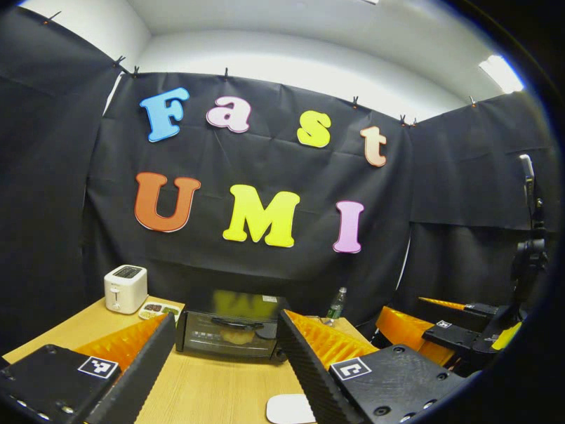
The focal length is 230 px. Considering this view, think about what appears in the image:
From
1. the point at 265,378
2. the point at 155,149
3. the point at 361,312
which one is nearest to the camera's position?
the point at 265,378

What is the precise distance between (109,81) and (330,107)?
3.915ft

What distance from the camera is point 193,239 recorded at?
88.8cm

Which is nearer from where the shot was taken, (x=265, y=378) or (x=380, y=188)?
(x=265, y=378)

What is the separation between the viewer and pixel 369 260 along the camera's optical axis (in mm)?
1066

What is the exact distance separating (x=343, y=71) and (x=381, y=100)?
0.319 metres

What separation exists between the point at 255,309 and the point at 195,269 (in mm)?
432

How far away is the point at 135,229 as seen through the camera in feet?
2.660

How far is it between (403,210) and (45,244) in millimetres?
1669

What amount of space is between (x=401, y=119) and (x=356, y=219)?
31.53 inches

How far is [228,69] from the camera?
989 mm

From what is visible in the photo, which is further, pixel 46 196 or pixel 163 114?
pixel 163 114

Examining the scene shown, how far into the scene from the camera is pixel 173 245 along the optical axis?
0.859 metres

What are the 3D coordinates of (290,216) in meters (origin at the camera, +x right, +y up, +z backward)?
(0.036, -0.023, -1.013)

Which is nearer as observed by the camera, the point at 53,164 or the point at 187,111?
the point at 53,164

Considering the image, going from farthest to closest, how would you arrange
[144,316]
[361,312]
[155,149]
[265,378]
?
[361,312] > [155,149] > [144,316] > [265,378]

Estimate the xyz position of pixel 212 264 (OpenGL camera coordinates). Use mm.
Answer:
(-294, -255, -898)

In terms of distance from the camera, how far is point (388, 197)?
111.4cm

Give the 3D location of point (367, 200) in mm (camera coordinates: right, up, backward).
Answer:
(435, 68, -1083)

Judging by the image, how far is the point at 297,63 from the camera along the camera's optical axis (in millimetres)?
1104

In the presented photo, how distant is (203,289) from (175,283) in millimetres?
319

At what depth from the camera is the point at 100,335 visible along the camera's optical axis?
1.227 feet

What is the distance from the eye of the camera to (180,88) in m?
0.905
